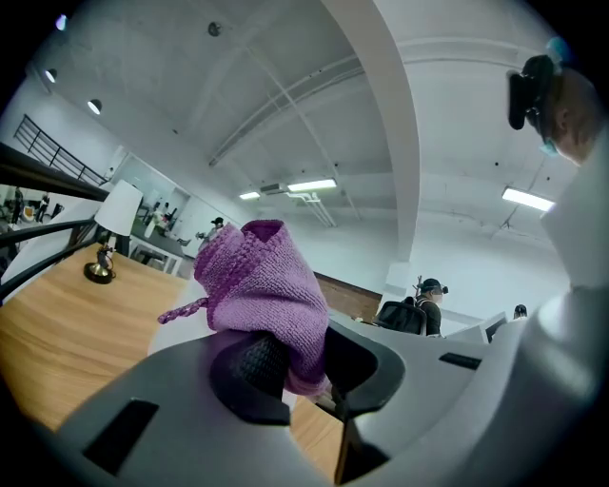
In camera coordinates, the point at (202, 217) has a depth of 504 cm.
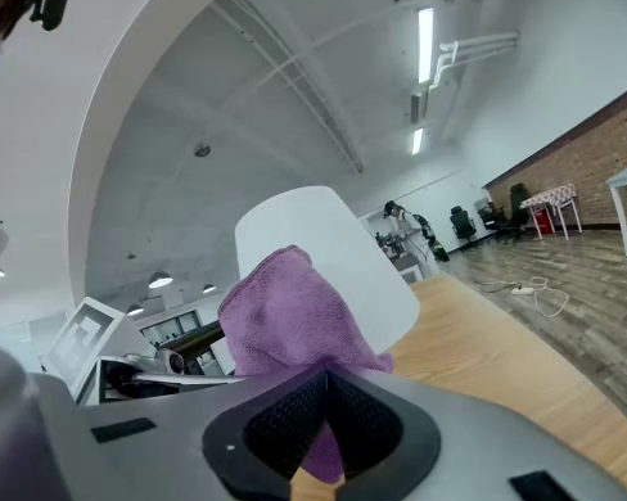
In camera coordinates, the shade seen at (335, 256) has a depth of 18 cm.
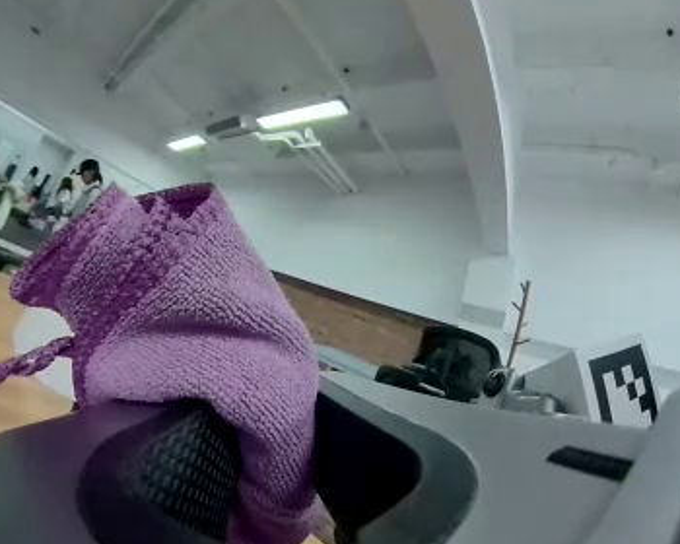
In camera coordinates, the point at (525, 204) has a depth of 292 cm.
